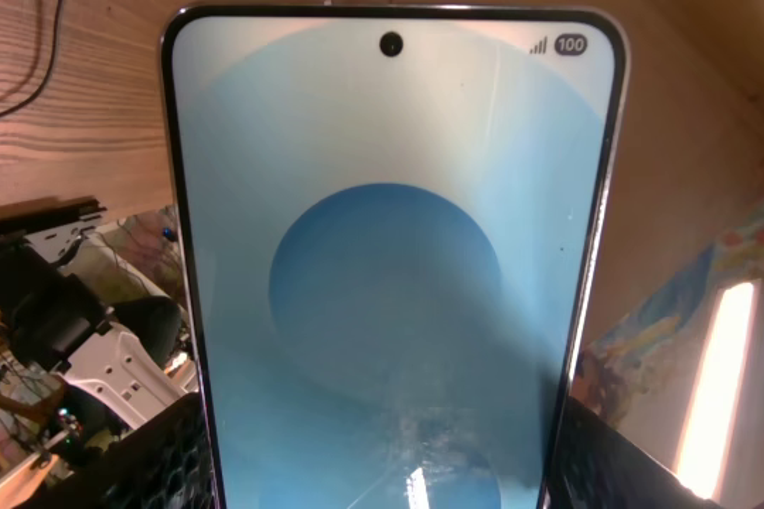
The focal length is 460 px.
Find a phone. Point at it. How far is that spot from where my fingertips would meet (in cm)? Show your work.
Where the fingertips would meet: at (376, 418), depth ~ 9.5 cm
Phone: at (395, 132), depth ~ 7.4 cm
Forward = object depth - fingertip depth = 7.4 - 9.5 = -2.1 cm
Right of the fingertips ~ 0.3 cm
Down from the fingertips ~ -5.4 cm
Straight-line distance = sqrt(forward**2 + right**2 + down**2) = sqrt((-2.1)**2 + 0.3**2 + (-5.4)**2) = 5.8 cm
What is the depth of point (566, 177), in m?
0.075
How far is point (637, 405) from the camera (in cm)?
224.9
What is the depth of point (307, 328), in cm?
8.5
